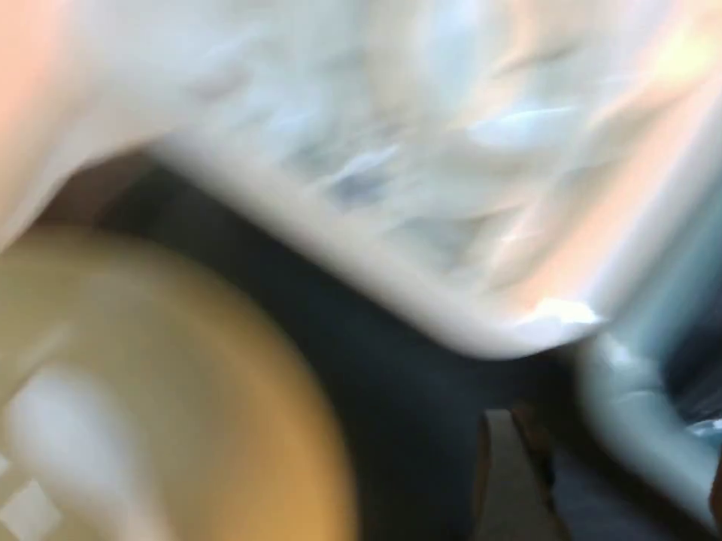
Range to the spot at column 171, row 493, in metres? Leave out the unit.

0.319

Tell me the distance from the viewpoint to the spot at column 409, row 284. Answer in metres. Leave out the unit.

0.320

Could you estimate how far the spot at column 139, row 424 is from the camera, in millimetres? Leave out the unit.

320

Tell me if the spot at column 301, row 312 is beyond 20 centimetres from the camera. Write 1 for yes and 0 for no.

1

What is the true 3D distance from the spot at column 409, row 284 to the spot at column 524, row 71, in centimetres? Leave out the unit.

10.6

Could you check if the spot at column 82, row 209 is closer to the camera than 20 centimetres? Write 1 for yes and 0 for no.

0

